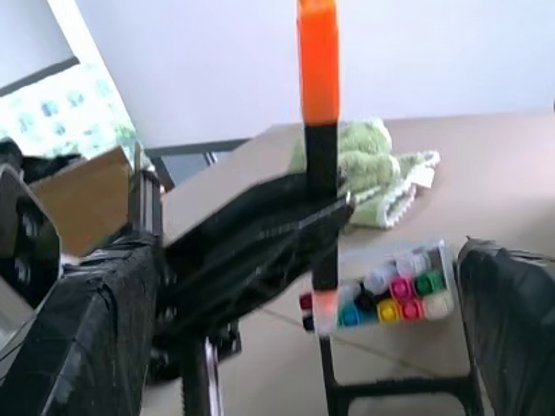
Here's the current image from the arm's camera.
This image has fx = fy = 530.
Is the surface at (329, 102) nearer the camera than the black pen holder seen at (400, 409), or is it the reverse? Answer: the surface at (329, 102)
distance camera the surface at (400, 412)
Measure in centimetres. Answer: 29.5 cm
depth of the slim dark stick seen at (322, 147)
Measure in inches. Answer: 6.2 in
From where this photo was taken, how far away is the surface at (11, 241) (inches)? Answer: 6.2 in
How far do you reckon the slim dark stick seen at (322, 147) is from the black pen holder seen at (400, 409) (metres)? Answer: 0.199 m
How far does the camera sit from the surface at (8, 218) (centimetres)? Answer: 16.0 cm
